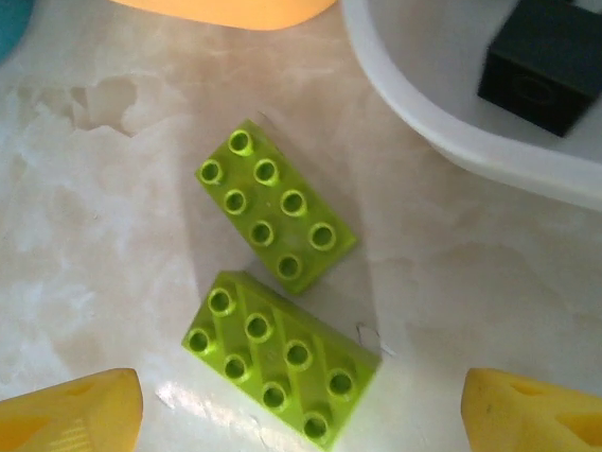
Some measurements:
Operator: How much distance separates the camera from the surface at <346, 107>? No need to be exact. Tell me briefly.
Robot: 16 cm, roughly.
Operator: Quick one: how much further out is the surface at <431, 86> than the white tray near <438, 133>? No need to be exact. Tell me briefly.
Robot: The gap is 6 cm.
Operator: Depth reading at the surface at <508, 274>? No need to be exact. Tell me briefly.
Robot: 14 cm from the camera.
Operator: I want to know how far the surface at <554, 131> is from the camera. No need to be exact. Tell me briefly.
Robot: The surface at <554, 131> sits about 13 cm away.
